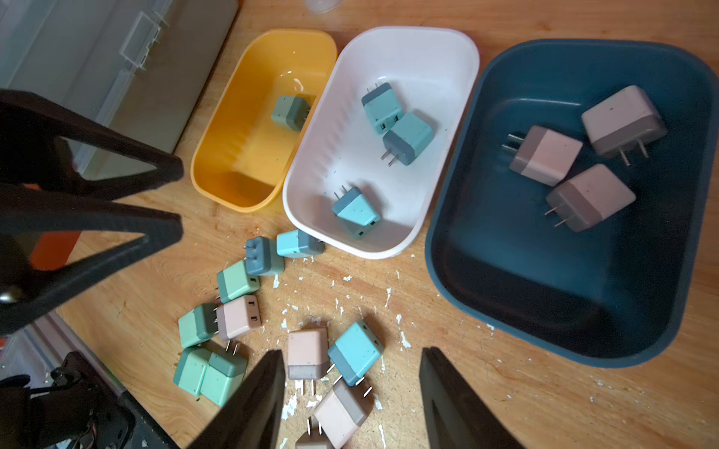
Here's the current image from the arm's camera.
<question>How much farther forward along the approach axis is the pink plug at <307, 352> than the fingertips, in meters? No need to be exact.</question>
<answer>0.12 m</answer>
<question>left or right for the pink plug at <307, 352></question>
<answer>Left</answer>
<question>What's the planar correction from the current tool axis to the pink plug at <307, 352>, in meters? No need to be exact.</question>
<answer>0.05 m to the left, then 0.16 m down</answer>
